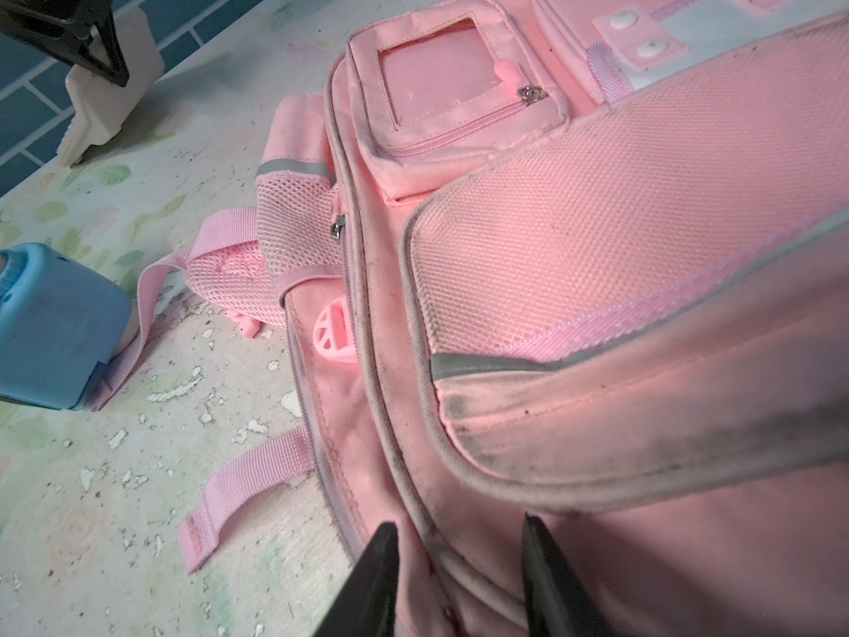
(1) Would lifting the light blue sharpener-like box at <47, 317> straight up in the picture leave it on the left side of the image?
Solution: yes
(2) On which side should I place a label so it stays clear of the bag at <644, 330>, right or left?
Solution: left
(3) If a printed copy of the photo were rotated by 180 degrees once, where would the light blue sharpener-like box at <47, 317> be, left or right?
Solution: right
